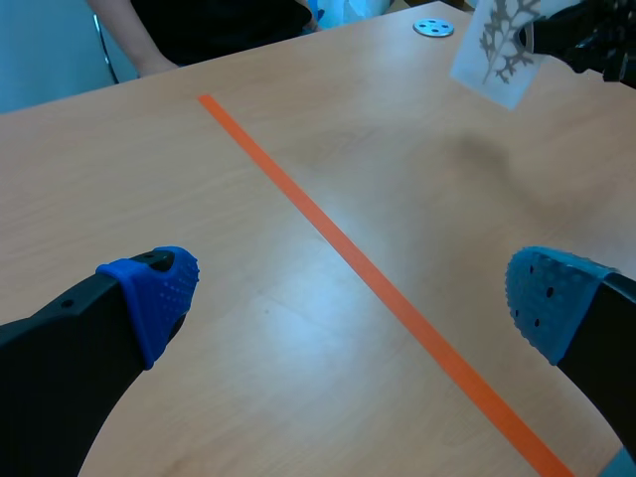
[request] distance camera the point at [60, 345]
a: 2.7 inches
b: 1.4 inches
[reply] a
[request] Depth of the point at [465, 255] from the viewer?
a: 6.3 inches
b: 9.8 inches
c: 15.1 inches
d: 23.3 inches
[reply] c
[request] Between the point at [65, 218] and the point at [604, 435], which is at greater depth?
a: the point at [604, 435]
b: the point at [65, 218]
[reply] b
[request] Which is farther away in this picture, the point at [4, 265] or the point at [162, 18]?
a: the point at [162, 18]
b: the point at [4, 265]
[reply] a
